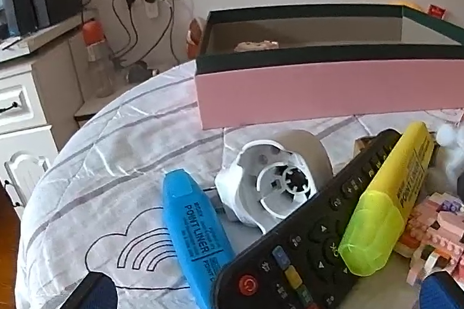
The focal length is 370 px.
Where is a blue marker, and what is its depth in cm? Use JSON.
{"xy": [199, 240], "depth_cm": 16.3}
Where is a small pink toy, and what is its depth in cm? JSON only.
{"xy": [447, 235], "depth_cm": 14.2}
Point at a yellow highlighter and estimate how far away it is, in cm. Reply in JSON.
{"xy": [381, 213], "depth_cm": 14.1}
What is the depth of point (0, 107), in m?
0.862
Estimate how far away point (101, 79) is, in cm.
112.6
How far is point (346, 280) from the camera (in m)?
0.143
